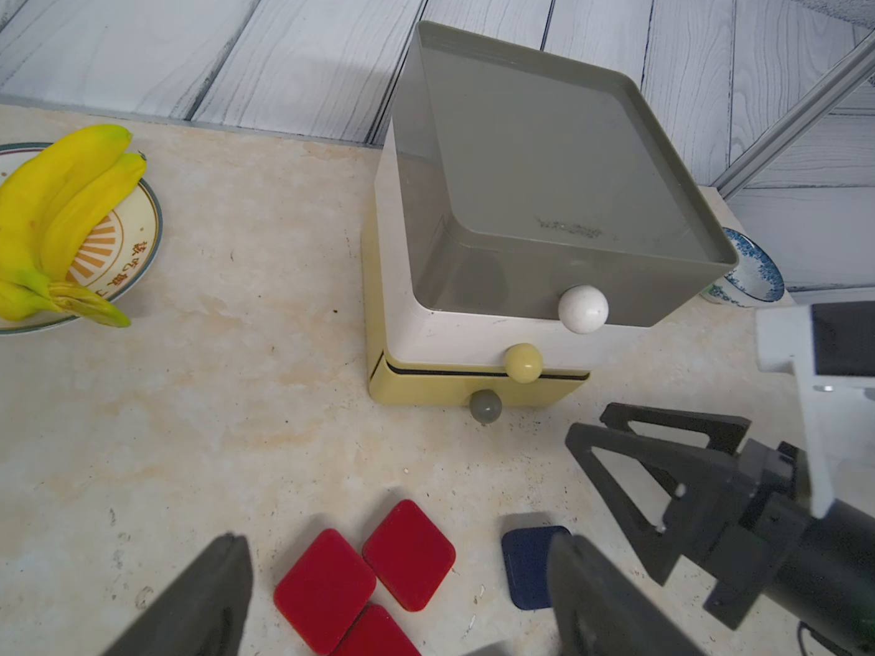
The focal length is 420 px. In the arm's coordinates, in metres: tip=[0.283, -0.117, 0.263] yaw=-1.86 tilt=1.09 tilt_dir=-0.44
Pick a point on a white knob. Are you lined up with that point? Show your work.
White knob: pixel (582, 309)
Spot straight below the gripper: (294, 591)
Offset right in the image ≈ 0.139 m
Offset up in the image ≈ 0.129 m
Image right, in the arm's axes = (cos(yaw), sin(yaw)) = (cos(-1.86), sin(-1.86)) = (-0.285, -0.958)
Image up, in the arm's axes = (-sin(yaw), cos(yaw)) = (0.958, -0.285)
Move = offset right · image right + offset up · image up = 0.139 · (-0.285, -0.958) + 0.129 · (0.958, -0.285) = (0.084, -0.170) m
New position = tip + move = (0.283, -0.117) + (0.084, -0.170) = (0.367, -0.287) m
Length of the move = √(0.084² + (-0.170)²) = 0.190 m
Lined up (within 0.02 m)? 0.190 ≥ 0.02, so no
